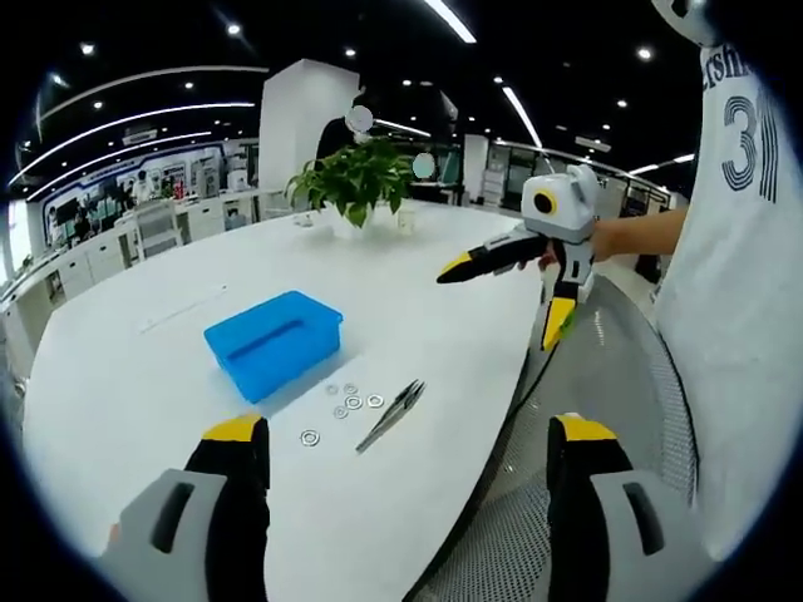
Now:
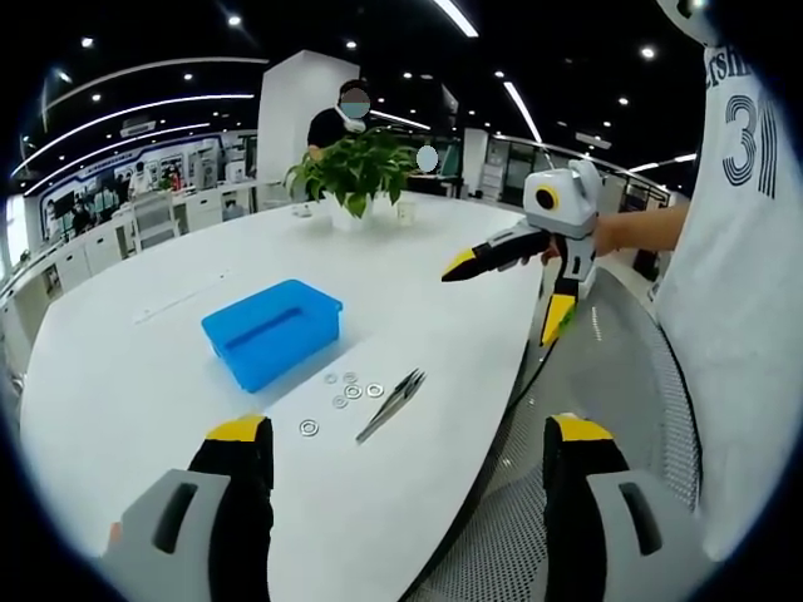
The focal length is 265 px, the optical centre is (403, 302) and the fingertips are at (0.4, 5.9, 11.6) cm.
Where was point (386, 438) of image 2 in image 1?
[387, 447]
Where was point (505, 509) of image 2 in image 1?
[506, 514]
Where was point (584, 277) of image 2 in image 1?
[583, 281]
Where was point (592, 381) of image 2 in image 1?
[593, 387]
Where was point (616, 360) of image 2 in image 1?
[616, 366]
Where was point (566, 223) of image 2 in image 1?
[564, 228]
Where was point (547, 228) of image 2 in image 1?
[545, 233]
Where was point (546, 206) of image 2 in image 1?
[544, 210]
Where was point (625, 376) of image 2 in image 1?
[625, 381]
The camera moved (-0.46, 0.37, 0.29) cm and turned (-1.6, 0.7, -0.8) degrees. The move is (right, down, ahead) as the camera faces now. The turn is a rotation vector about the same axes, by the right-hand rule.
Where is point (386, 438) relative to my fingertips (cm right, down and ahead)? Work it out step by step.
In image 1: (387, 447)
Lens distortion: too large to triangulate
Estimated depth: about 23.2 cm
Right of the camera: about -1.6 cm
Down from the camera: about 13.2 cm
Offset = (right, down, depth) - fingertips = (-1.6, 13.2, 23.2) - (0.4, 5.9, 11.6) = (-2.0, 7.3, 11.6) cm
If I closed now, would that point be between the fingertips? no
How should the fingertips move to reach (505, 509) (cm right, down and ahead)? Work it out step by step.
In image 1: (506, 514)
Lens distortion: too large to triangulate
Estimated depth: about 17.0 cm
Right of the camera: about 9.1 cm
Down from the camera: about 18.6 cm
Offset = (right, down, depth) - fingertips = (9.1, 18.6, 17.0) - (0.4, 5.9, 11.6) = (8.7, 12.7, 5.4) cm
If I closed now, would that point be between the fingertips? no
